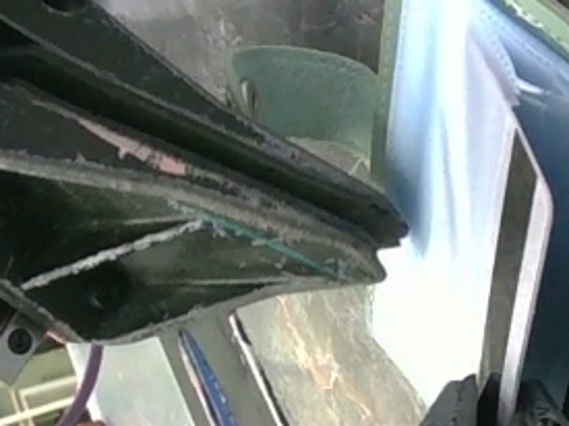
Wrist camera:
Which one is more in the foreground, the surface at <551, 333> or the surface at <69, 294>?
Weighing the surface at <551, 333> against the surface at <69, 294> for camera distance, the nearer is the surface at <551, 333>.
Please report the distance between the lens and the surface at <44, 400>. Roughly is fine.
The camera sees the surface at <44, 400> at a depth of 508 cm.
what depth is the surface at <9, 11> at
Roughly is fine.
The z-distance from the camera to the surface at <9, 11> is 19 cm.
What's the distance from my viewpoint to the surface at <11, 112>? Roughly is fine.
The surface at <11, 112> lies at roughly 18 cm from the camera.
